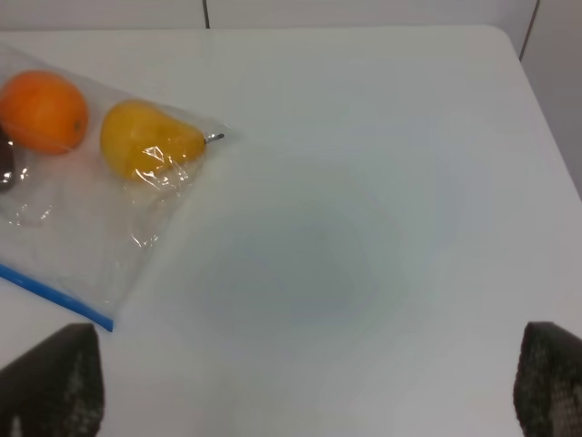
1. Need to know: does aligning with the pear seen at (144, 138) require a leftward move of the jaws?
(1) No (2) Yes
2
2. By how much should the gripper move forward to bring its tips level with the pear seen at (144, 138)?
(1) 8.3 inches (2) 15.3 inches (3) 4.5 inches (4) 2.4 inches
2
